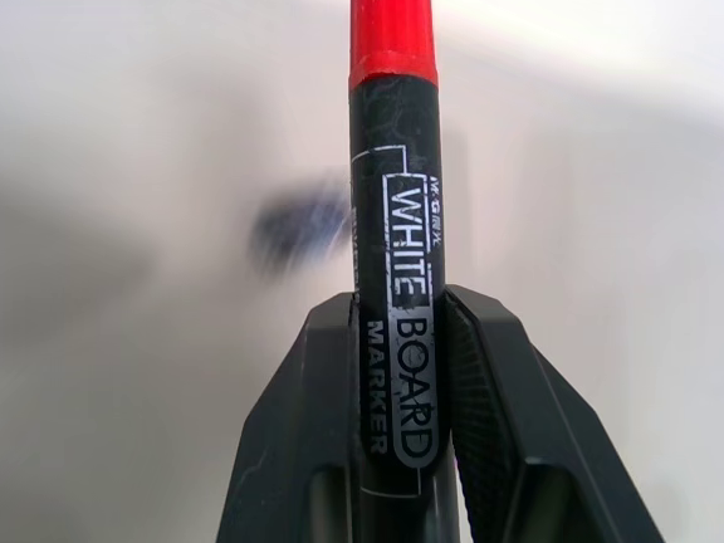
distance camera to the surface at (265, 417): 6 cm.
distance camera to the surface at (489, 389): 7 cm.
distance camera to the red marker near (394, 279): 9 cm.
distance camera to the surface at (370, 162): 9 cm.
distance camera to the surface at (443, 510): 8 cm.
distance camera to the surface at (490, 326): 7 cm.
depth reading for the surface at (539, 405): 6 cm.
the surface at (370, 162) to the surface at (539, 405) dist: 5 cm.
